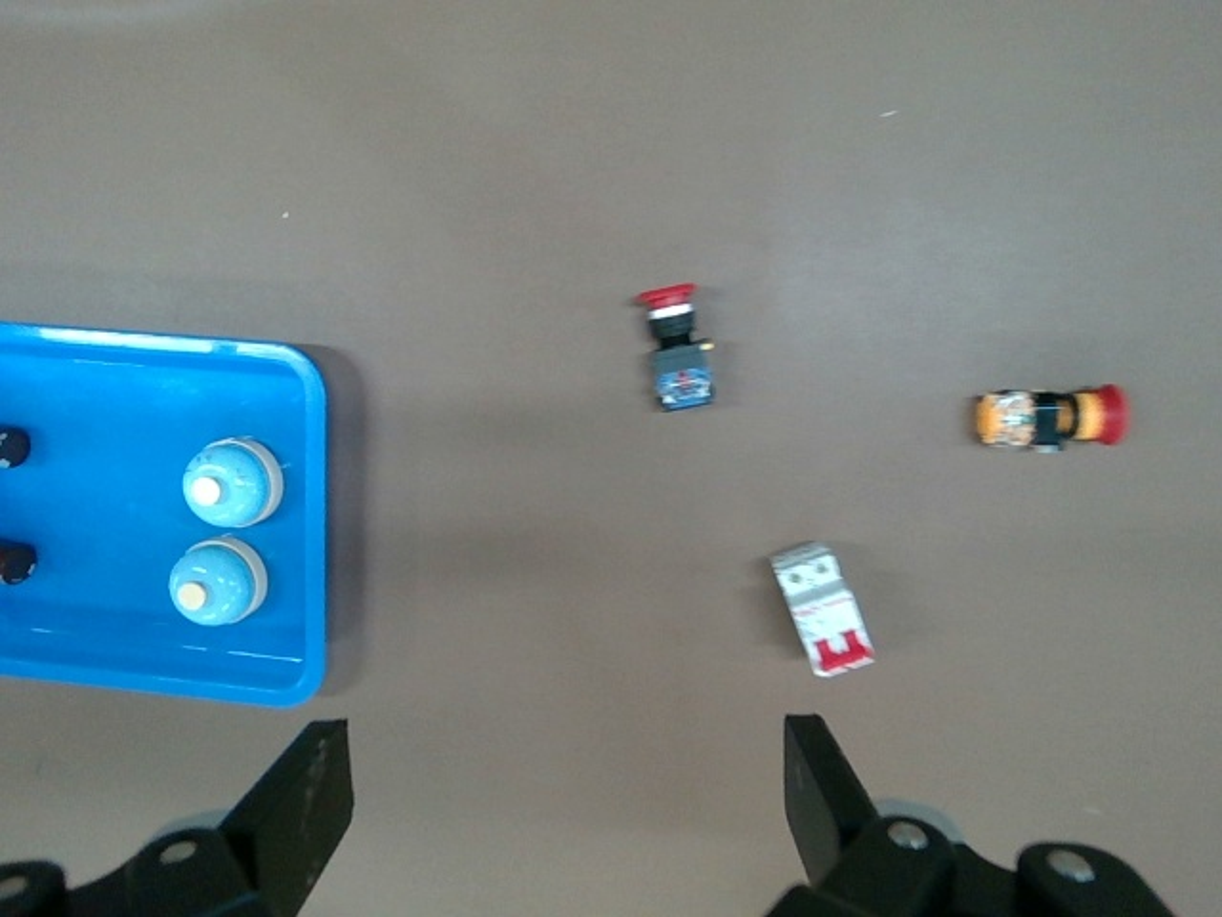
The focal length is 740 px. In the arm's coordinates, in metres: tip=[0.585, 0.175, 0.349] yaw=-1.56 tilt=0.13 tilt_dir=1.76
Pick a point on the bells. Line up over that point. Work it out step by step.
Bells: pixel (233, 484)
Going straight down, the gripper lands at: (660, 476)
Error right in the picture: about -0.288 m
Error up in the picture: about -0.001 m
Picture right, in the arm's axes = (cos(yaw), sin(yaw)) = (cos(-1.56), sin(-1.56)) = (0.011, -1.000)
Picture up, in the arm's axes = (-sin(yaw), cos(yaw)) = (1.000, 0.011)
Move = error right * picture right + error up * picture up = -0.288 * (0.011, -1.000) + (-0.001) * (1.000, 0.011) = (-0.004, 0.288) m
Goal = tip + move = (0.585, 0.175) + (-0.004, 0.288) = (0.581, 0.463) m
Distance to move = sqrt((-0.004)^2 + 0.288^2) = 0.288 m
Lined up to begin with (within 0.02 m)? 0.288 >= 0.02, so no
